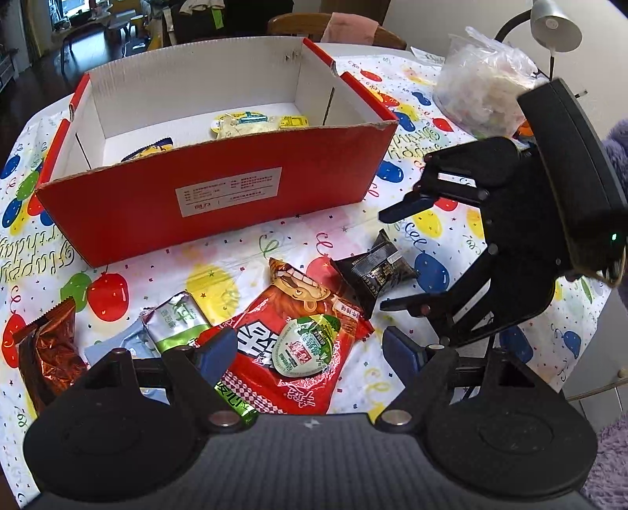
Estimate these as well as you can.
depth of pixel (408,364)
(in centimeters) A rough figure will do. 11 cm
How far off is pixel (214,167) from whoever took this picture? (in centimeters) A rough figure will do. 18 cm
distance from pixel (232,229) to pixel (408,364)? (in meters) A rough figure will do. 0.20 m
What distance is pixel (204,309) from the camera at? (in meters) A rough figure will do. 0.22 m
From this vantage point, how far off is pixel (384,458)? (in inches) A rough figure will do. 2 in
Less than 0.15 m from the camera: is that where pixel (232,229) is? no
